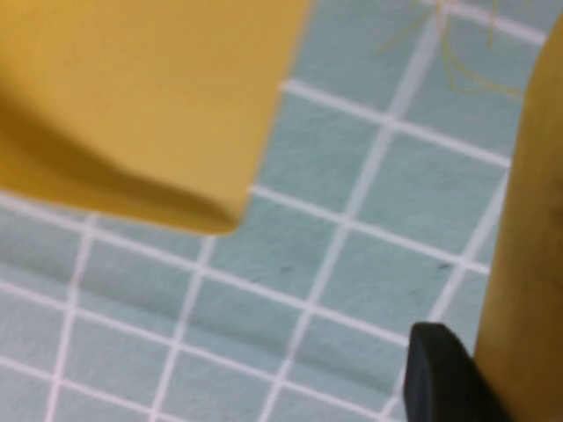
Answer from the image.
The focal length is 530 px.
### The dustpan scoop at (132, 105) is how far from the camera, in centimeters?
Around 20.3 cm

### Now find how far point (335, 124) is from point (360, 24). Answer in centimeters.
Around 3.5 cm

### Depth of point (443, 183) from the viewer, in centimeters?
Around 19.9 cm

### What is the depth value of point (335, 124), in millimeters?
Around 196 mm

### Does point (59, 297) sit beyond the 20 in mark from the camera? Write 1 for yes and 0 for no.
0

